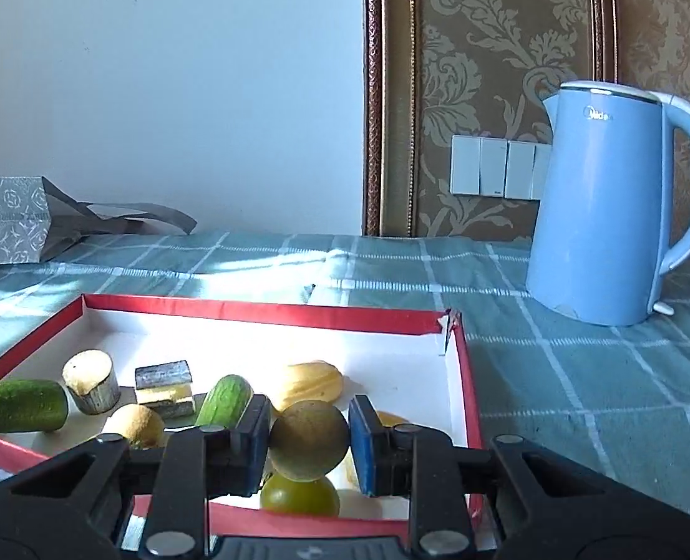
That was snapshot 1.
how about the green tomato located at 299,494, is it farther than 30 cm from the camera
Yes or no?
no
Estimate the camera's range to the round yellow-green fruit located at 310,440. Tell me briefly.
I'd say 11.7 cm.
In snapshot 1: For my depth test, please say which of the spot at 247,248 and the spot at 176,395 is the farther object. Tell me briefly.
The spot at 247,248 is the more distant one.
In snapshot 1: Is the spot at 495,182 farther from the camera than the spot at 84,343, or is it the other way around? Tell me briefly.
My answer is the spot at 495,182.
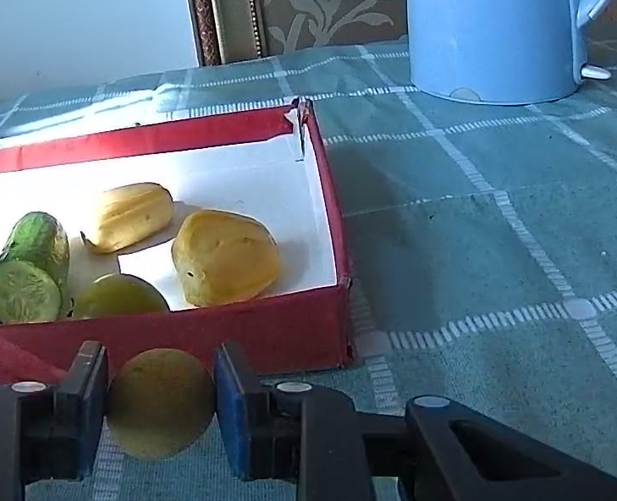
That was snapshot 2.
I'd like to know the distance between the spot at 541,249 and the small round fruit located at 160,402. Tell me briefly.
Close to 21.9 cm.
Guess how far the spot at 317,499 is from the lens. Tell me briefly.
6.9 cm, roughly.
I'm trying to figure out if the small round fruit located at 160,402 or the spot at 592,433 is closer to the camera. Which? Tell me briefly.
Closer: the small round fruit located at 160,402
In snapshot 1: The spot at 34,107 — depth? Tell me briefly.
The spot at 34,107 sits about 74.6 cm away.
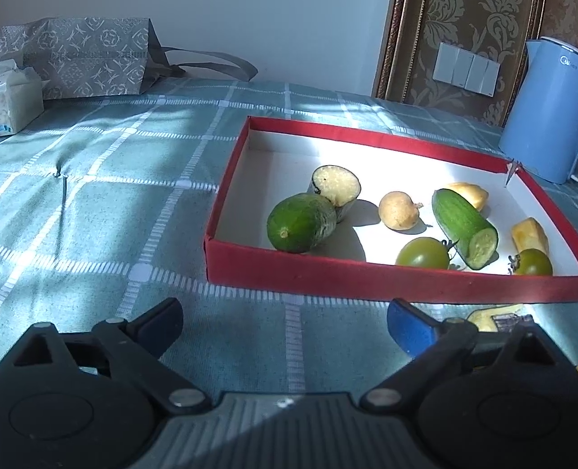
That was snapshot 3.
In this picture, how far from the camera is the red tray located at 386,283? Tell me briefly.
Depth: 18.0 cm.
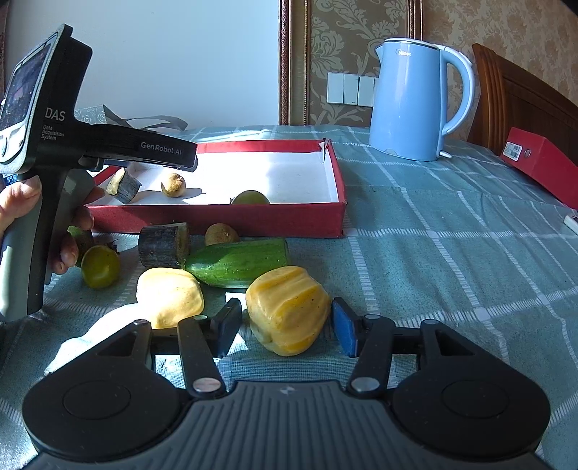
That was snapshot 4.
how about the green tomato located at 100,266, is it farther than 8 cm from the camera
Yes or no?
yes
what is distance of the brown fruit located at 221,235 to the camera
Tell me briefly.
Somewhere near 20.3 cm.
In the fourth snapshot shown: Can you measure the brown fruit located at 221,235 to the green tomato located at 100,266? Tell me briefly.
10.0 cm
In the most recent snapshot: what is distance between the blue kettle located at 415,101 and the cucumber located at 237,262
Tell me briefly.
~44.0 cm
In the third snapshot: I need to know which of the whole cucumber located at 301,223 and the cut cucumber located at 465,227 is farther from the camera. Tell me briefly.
The cut cucumber.
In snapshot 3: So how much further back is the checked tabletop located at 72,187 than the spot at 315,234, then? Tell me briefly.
I'd say 7.1 cm.
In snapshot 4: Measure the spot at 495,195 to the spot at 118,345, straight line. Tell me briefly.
About 47.8 cm, straight-line.
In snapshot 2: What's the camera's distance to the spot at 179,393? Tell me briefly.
It's 11.7 cm away.
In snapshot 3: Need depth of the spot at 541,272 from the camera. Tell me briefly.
The depth is 19.0 cm.
